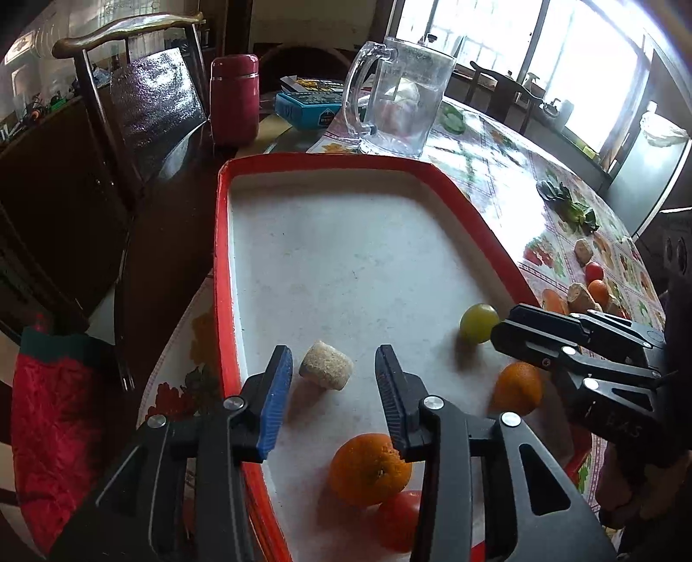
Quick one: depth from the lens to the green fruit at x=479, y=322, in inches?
6
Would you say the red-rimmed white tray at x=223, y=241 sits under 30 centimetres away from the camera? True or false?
true
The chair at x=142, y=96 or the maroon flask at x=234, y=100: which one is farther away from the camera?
chair
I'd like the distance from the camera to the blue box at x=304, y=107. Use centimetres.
29
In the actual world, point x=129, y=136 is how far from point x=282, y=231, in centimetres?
47
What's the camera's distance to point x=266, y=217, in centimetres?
19
